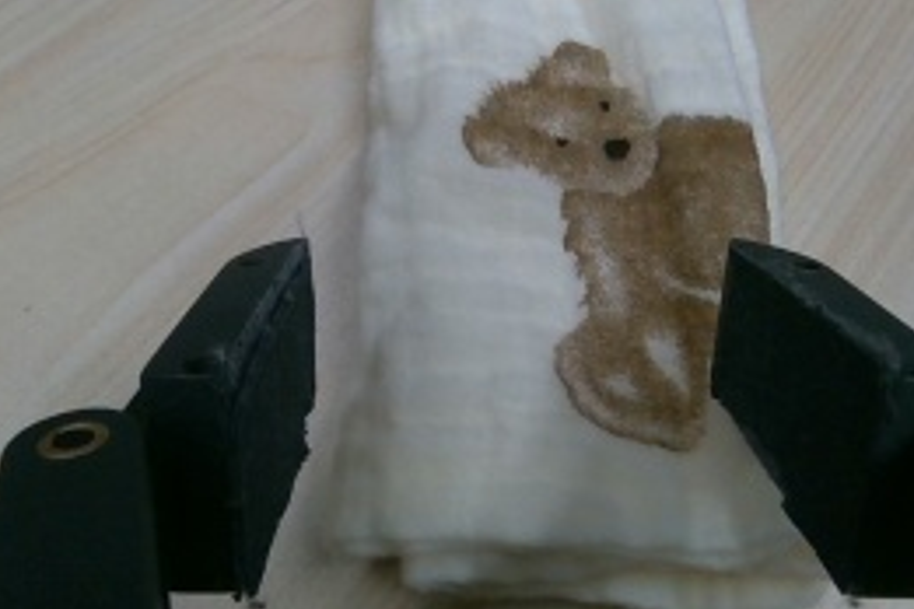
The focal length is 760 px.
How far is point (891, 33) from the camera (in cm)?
17.6
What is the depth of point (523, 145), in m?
0.145
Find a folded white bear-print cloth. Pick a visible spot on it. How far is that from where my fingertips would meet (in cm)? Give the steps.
Where the fingertips would meet: pixel (516, 299), depth: about 11.4 cm
Folded white bear-print cloth: pixel (534, 264), depth: about 13.4 cm
Forward = object depth - fingertip depth = 13.4 - 11.4 = 2.0 cm
Right of the fingertips: about 0.5 cm
Down from the fingertips: about -0.5 cm
Distance = sqrt(forward^2 + right^2 + down^2) = sqrt(2.0^2 + 0.5^2 + (-0.5)^2) = 2.1 cm
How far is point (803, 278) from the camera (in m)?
0.085
